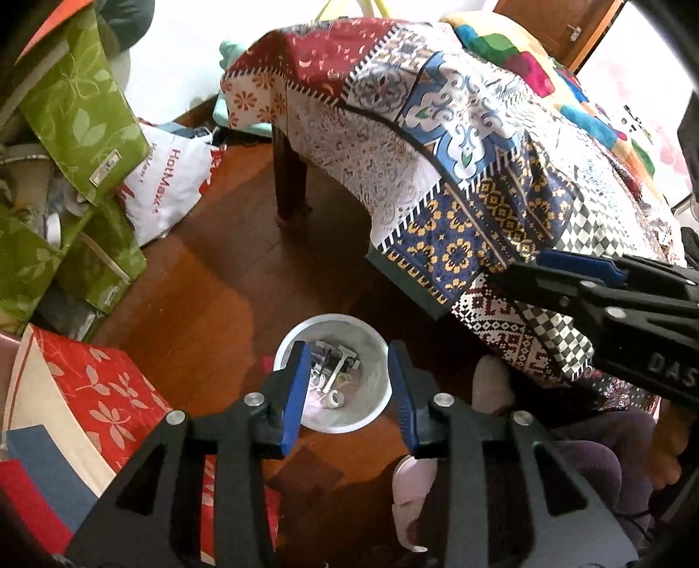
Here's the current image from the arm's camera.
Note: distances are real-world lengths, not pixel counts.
the spot at (331, 114) to the spot at (305, 450) straight line	62.0 centimetres
depth offset the spot at (259, 168) relative to the spot at (331, 114)	43.7 centimetres
the spot at (293, 154)–the spot at (495, 249) distance	38.8 centimetres
farther from lens, the spot at (305, 450) or the spot at (370, 156)	the spot at (305, 450)
the spot at (509, 282) z-depth	17.4 centimetres
